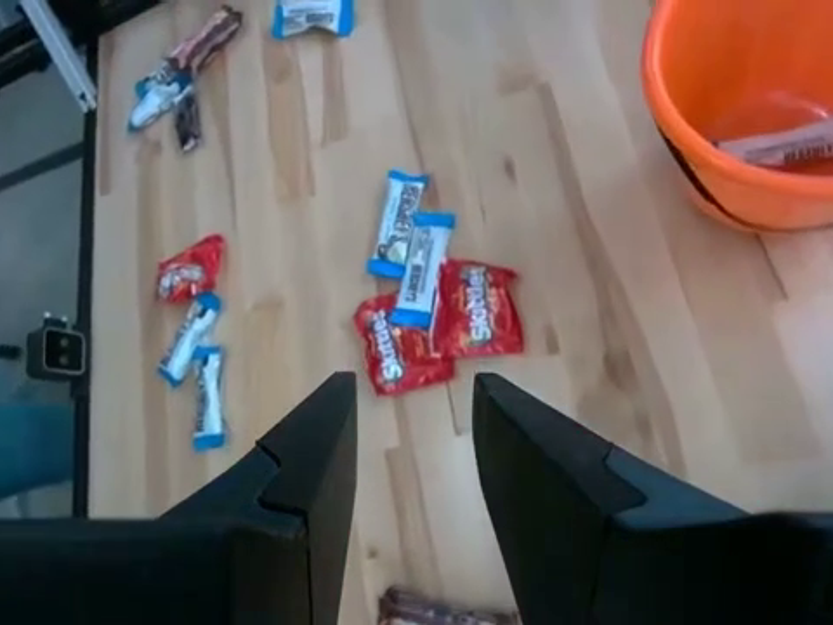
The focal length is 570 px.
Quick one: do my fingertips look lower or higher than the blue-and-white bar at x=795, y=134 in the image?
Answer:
Lower.
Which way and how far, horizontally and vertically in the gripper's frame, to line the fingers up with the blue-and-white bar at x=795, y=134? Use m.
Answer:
Right by 0.256 m, up by 0.034 m.
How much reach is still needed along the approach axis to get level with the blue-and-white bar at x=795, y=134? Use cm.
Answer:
Approximately 27.6 cm.
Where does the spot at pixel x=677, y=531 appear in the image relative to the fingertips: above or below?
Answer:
Below.
